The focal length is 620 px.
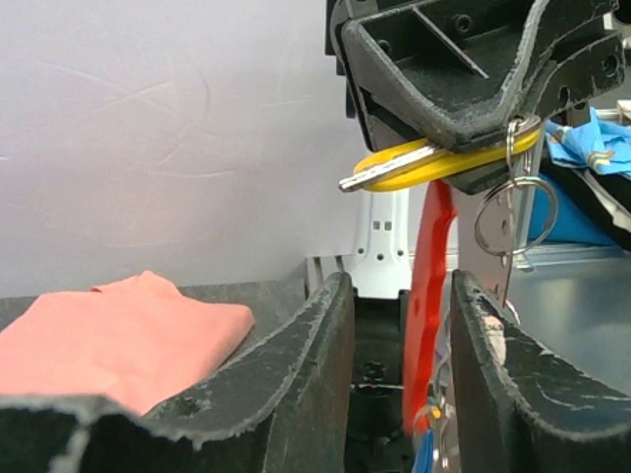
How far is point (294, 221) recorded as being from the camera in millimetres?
831

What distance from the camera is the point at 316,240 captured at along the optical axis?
0.850 meters

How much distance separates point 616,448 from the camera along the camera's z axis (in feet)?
0.126

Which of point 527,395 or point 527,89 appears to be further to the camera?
point 527,89

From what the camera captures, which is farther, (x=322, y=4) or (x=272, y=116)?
(x=272, y=116)

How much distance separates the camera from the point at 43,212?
797 mm

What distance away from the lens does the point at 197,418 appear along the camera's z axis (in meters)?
0.072

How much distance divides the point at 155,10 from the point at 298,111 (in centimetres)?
19.1

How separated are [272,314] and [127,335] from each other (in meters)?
0.162

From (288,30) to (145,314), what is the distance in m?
0.358

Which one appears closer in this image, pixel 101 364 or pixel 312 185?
pixel 101 364

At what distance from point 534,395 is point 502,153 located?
0.263ft

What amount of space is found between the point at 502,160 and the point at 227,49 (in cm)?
62.1

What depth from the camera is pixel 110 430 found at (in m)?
0.037

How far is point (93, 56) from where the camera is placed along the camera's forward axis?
27.97 inches

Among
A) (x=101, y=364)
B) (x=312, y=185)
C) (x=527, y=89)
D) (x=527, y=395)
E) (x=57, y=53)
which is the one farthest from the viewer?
(x=312, y=185)

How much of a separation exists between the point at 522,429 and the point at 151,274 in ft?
2.561

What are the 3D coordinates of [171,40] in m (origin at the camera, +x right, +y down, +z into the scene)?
(-0.157, -0.219, 0.707)

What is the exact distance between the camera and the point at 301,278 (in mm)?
873

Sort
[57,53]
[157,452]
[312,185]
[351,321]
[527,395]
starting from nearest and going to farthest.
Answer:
[157,452] < [527,395] < [351,321] < [57,53] < [312,185]

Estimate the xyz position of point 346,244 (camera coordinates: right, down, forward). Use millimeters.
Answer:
(46, 10, 857)

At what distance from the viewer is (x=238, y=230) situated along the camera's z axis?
830mm

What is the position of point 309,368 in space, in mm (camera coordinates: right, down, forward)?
(0, 19, 91)
